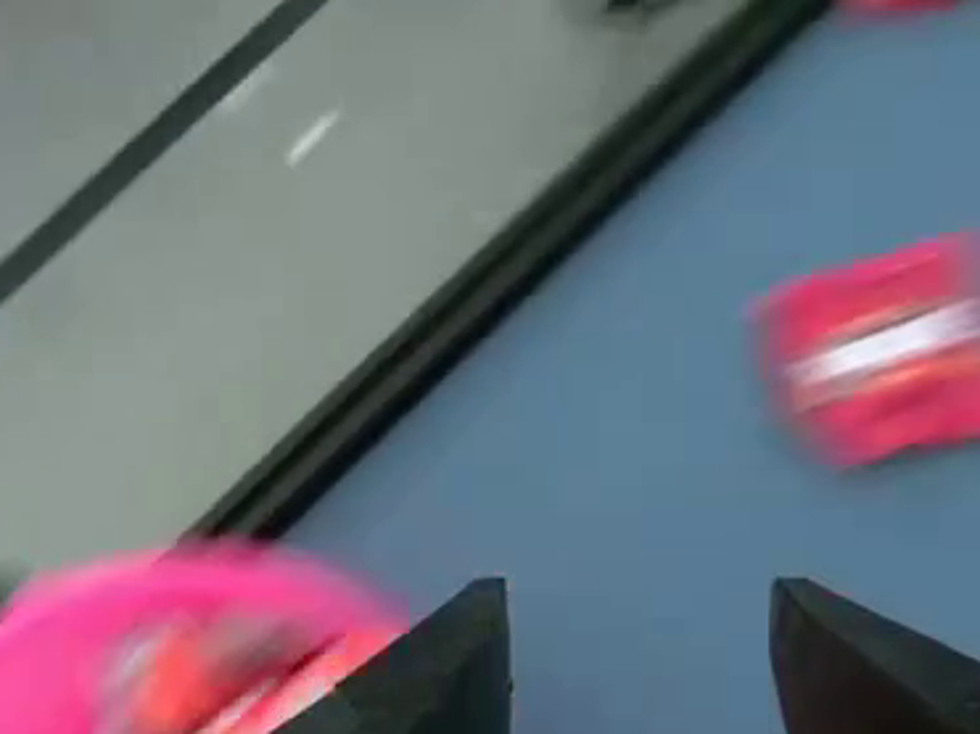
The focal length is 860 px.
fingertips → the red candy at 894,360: 22.0cm
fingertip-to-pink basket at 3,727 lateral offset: left: 15.1cm
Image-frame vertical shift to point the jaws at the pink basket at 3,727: down
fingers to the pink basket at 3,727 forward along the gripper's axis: 8.1cm
